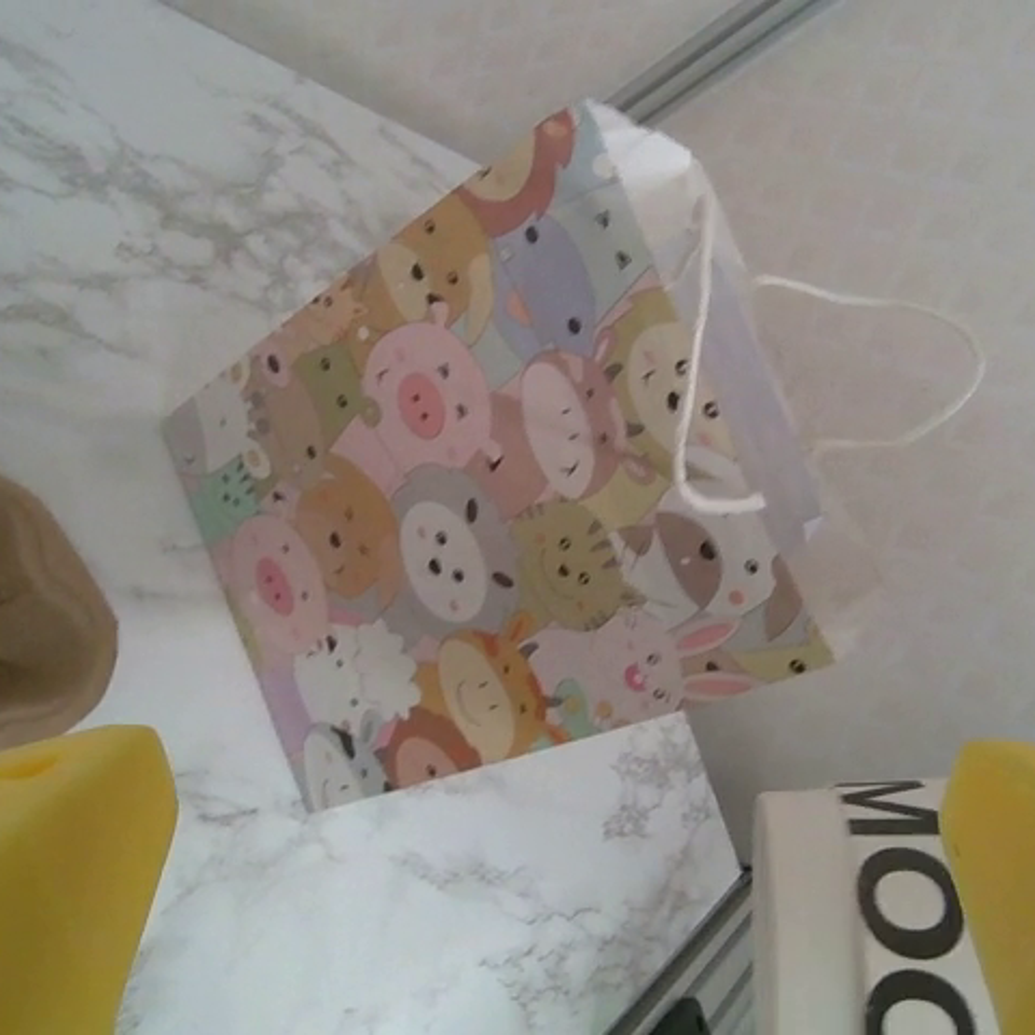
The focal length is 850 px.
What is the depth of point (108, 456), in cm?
39.3
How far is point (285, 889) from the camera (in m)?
0.387
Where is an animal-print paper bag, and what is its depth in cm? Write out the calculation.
Location: (514, 477)
Edge pixels: (408, 224), (602, 729)
Size in pixels = sqrt((602 - 408)**2 + (729 - 224)**2) = 541 px
Real size ~ 20.8 cm
Depth = focal length * real size / size in pixels = 850 * 20.8 / 541 = 32.7 cm
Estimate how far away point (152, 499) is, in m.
0.404
